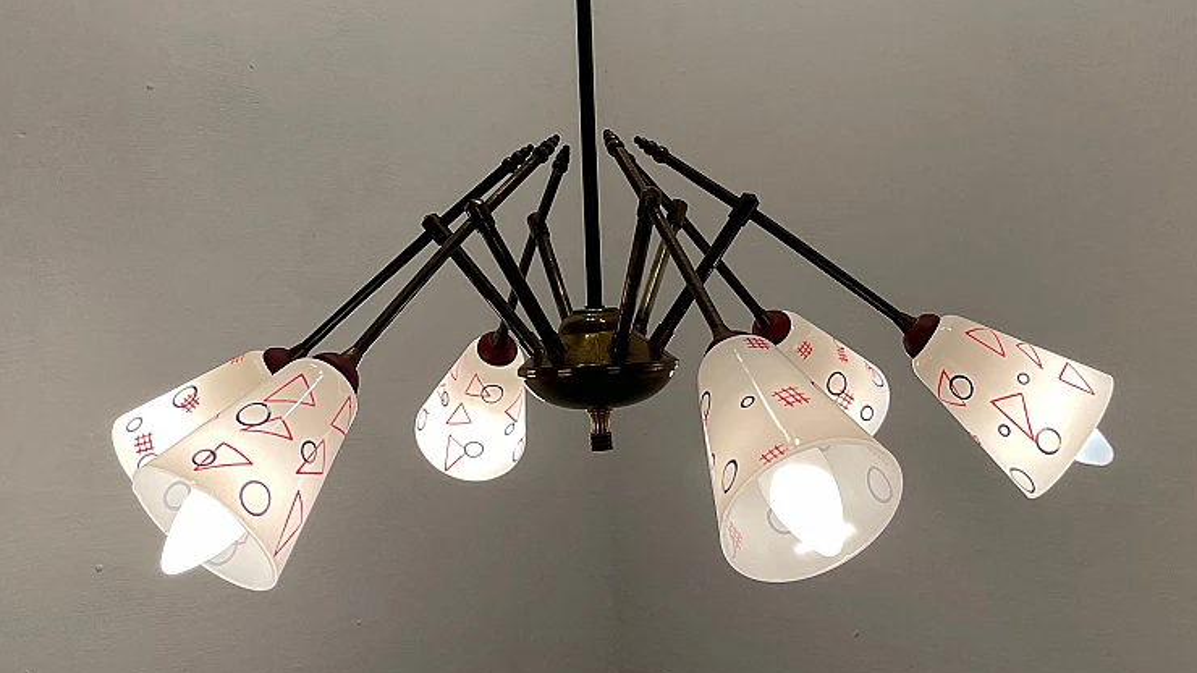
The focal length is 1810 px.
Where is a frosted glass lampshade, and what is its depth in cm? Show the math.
Location: (790, 466)
Edges: (725, 337), (837, 565)
Size in pixels = √((837 - 725)² + (565 - 337)²) = 254 px
Real size ≈ 12.9 cm
Depth = focal length × real size / size in pixels = 1810 × 12.9 / 254 = 91.9 cm
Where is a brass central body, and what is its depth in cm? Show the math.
Location: (596, 366)
Edges: (524, 366), (675, 364)
Size in pixels = √((675 - 524)² + (366 - 364)²) = 151 px
Real size ≈ 9.0 cm
Depth = focal length × real size / size in pixels = 1810 × 9.0 / 151 = 107.9 cm
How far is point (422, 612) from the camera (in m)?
1.672
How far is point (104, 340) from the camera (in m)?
1.481
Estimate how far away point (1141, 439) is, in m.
1.449
